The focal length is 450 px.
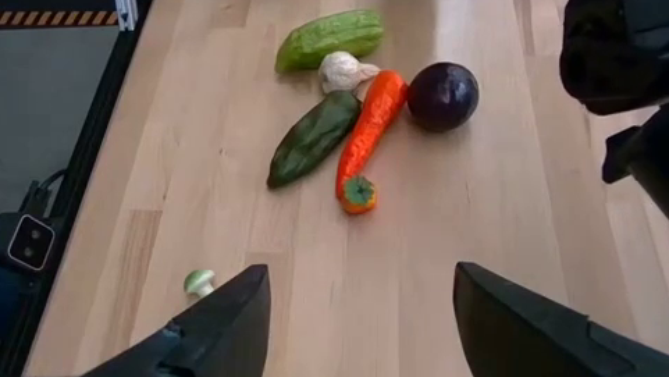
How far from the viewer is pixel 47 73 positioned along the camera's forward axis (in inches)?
71.67

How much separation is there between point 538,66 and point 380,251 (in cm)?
28.5

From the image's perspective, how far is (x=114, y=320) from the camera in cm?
40.0

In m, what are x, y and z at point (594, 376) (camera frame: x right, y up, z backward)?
(0.035, -0.025, -0.060)

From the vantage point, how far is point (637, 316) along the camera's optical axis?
373mm

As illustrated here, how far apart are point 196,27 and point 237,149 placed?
214 mm

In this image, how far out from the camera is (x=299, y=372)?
0.367m

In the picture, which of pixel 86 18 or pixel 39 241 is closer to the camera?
pixel 39 241

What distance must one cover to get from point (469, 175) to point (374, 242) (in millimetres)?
118

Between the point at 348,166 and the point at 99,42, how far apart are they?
6.094 feet

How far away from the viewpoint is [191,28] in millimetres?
592

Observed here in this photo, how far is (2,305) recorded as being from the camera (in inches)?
16.52

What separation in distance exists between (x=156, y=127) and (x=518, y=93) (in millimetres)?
403

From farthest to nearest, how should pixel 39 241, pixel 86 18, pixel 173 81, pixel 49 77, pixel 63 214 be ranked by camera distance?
pixel 86 18 → pixel 49 77 → pixel 173 81 → pixel 63 214 → pixel 39 241

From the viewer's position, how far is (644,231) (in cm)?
41.0

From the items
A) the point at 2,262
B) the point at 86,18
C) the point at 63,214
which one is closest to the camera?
the point at 2,262

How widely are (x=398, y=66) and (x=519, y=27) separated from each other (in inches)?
6.04

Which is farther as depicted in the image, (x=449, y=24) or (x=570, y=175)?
(x=449, y=24)

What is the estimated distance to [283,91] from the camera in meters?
0.524

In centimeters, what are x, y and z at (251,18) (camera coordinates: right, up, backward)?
(-10.9, 22.0, -59.3)

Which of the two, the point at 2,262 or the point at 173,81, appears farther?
the point at 173,81

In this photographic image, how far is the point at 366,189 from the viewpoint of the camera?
1.377 feet

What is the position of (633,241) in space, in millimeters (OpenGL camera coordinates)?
(264, -47, -406)
